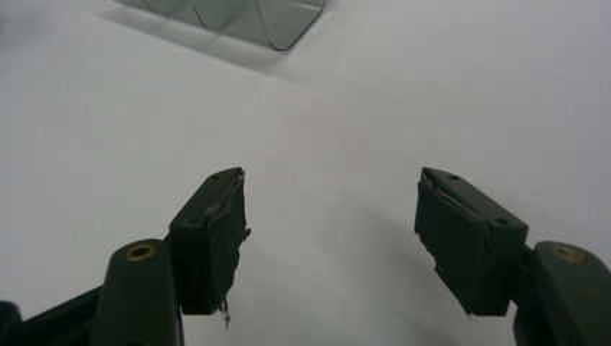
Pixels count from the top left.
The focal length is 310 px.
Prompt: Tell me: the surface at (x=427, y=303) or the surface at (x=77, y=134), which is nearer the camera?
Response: The surface at (x=427, y=303)

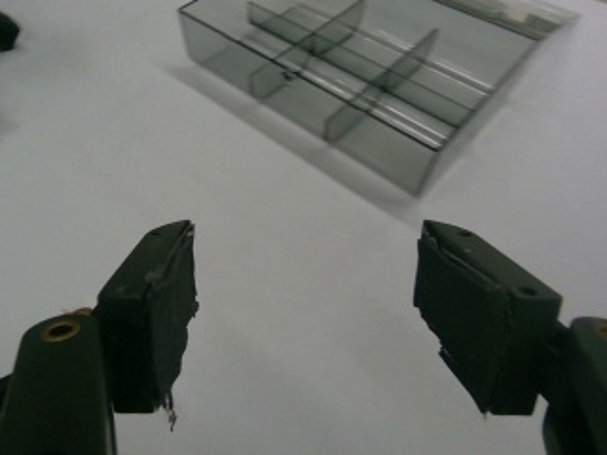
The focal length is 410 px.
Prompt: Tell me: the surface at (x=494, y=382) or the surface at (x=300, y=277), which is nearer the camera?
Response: The surface at (x=494, y=382)

